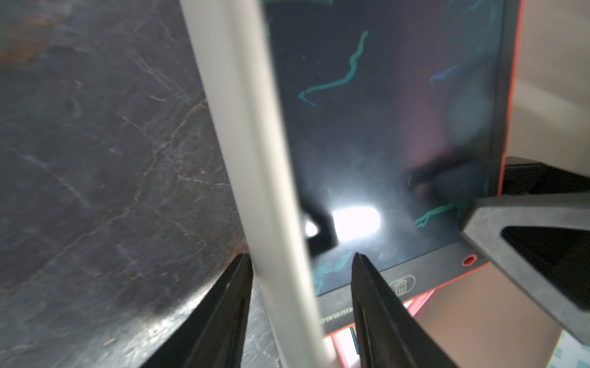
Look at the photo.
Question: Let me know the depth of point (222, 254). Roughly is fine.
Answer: Measured from the camera, point (222, 254) is 10cm away.

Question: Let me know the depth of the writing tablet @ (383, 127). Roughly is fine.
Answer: Measured from the camera, the writing tablet @ (383, 127) is 9cm away.

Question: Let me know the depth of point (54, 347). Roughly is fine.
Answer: Measured from the camera, point (54, 347) is 7cm away.

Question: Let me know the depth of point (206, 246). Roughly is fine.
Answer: Measured from the camera, point (206, 246) is 9cm away.

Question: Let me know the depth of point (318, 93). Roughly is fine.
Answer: Measured from the camera, point (318, 93) is 8cm away.

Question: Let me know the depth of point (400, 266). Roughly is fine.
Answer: Measured from the camera, point (400, 266) is 11cm away.

